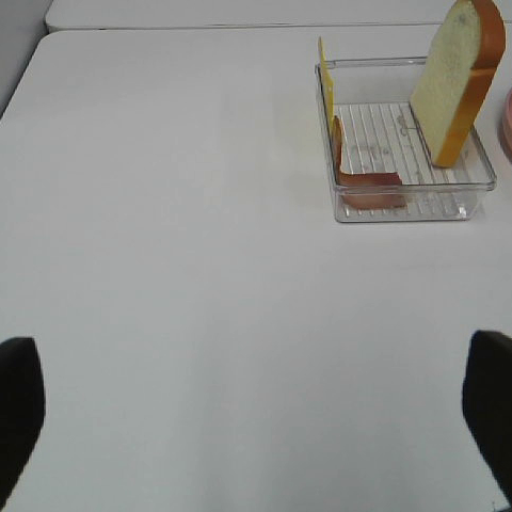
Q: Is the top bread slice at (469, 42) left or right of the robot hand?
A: right
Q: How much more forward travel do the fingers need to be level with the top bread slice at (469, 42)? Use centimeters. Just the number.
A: 36.6
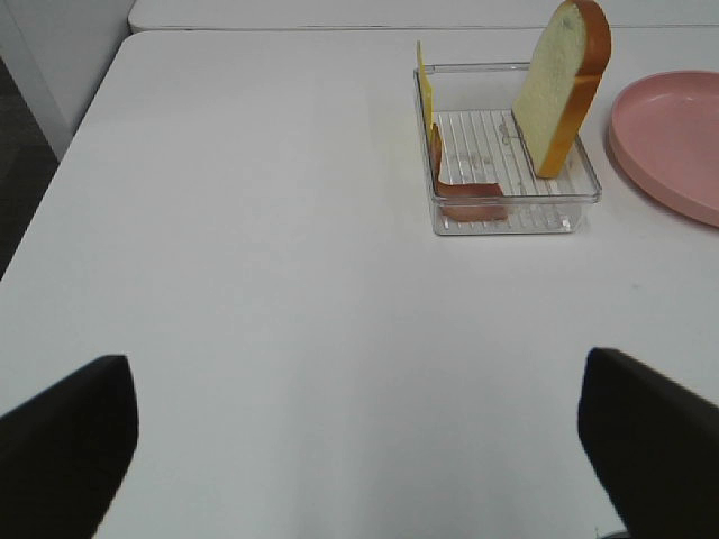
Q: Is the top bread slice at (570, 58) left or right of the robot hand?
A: right
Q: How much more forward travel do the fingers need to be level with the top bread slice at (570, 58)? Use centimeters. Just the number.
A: 37.2
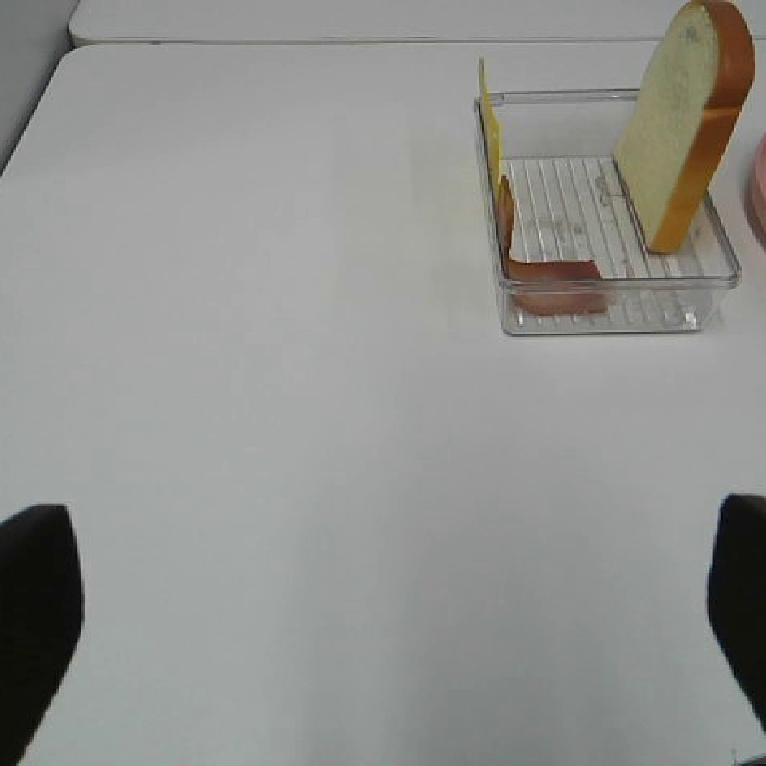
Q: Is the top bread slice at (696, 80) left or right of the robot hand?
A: right
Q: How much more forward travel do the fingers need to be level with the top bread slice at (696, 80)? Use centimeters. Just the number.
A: 37.3
